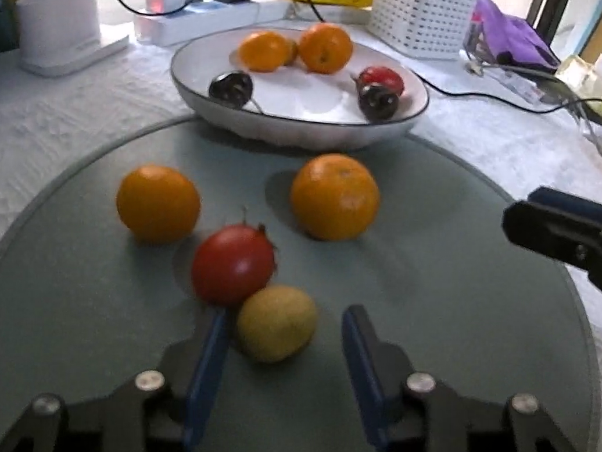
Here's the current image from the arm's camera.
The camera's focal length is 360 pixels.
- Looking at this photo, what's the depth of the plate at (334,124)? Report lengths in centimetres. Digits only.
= 17
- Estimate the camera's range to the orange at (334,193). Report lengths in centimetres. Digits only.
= 14
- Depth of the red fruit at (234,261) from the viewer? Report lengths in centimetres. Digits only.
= 12
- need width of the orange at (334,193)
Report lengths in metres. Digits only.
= 0.04
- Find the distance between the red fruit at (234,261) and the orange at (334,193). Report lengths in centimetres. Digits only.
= 5
